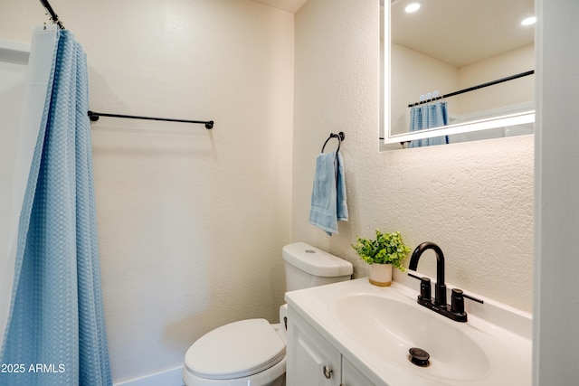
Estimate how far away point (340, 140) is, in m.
1.370
